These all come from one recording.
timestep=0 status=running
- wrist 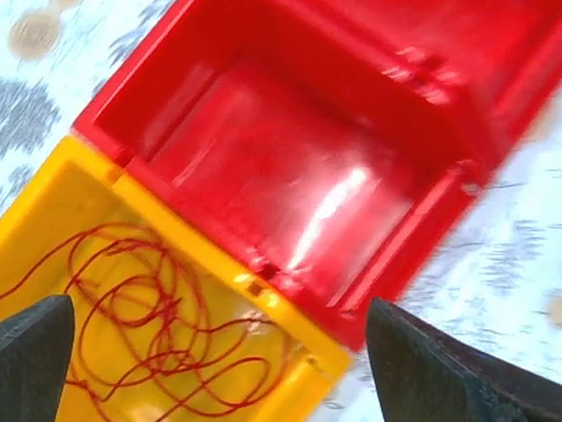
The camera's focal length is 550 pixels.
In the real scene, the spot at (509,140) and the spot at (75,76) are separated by 10.5 inches, point to point.
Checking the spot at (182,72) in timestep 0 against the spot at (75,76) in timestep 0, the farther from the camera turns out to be the spot at (75,76) in timestep 0.
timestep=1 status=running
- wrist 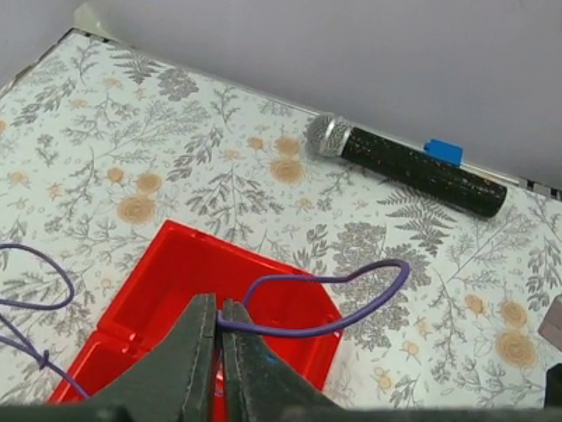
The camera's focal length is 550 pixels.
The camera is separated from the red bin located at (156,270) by 18.3 inches.
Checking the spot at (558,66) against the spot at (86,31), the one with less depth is the spot at (558,66).
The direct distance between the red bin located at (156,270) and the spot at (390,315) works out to 9.2 inches.
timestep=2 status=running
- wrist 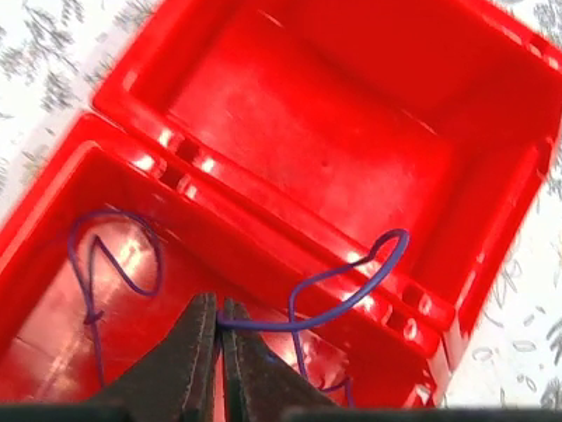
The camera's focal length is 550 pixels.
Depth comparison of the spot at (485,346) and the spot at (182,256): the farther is the spot at (485,346).
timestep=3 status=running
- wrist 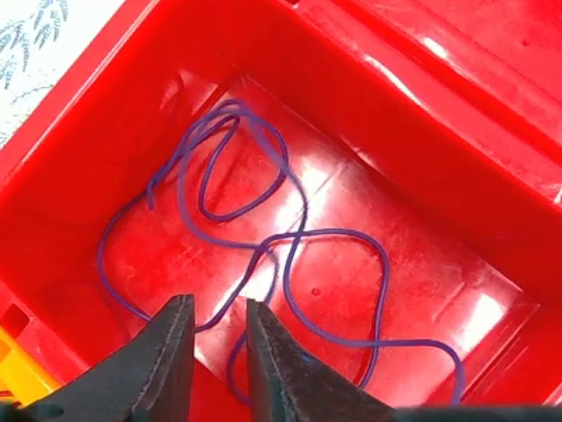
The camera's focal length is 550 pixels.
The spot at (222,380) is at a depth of 8.0 inches.
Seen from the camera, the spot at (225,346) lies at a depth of 8.1 inches.
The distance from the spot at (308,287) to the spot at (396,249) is 1.4 inches.
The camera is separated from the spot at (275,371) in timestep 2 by 3.6 inches.
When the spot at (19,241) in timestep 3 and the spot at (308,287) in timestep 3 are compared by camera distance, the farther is the spot at (308,287) in timestep 3.
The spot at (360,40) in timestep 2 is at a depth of 10.2 inches.
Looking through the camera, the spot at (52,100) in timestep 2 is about 9.5 inches away.
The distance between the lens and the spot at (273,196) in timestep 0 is 13.1 inches.
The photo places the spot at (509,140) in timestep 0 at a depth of 11.6 inches.
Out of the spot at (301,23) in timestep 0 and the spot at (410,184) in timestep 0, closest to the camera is the spot at (301,23) in timestep 0.
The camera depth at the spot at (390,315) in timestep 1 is 21.4 inches.
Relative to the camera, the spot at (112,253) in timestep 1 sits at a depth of 21.1 inches.
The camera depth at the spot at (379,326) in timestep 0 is 5.6 inches.
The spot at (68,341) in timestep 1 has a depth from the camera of 18.3 inches.
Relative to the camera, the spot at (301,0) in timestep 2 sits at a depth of 9.9 inches.
